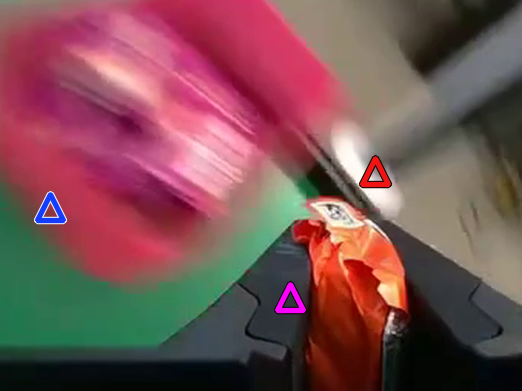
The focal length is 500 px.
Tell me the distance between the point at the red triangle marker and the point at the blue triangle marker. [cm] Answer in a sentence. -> Measured point to point, the point at the red triangle marker and the point at the blue triangle marker are 173.6 centimeters apart.
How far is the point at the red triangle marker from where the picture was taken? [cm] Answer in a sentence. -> The camera is separated from the point at the red triangle marker by 188.7 centimeters.
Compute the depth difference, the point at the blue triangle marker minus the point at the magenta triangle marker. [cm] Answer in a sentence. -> The range offset of the point at the blue triangle marker beyond the point at the magenta triangle marker is 16.7 centimeters.
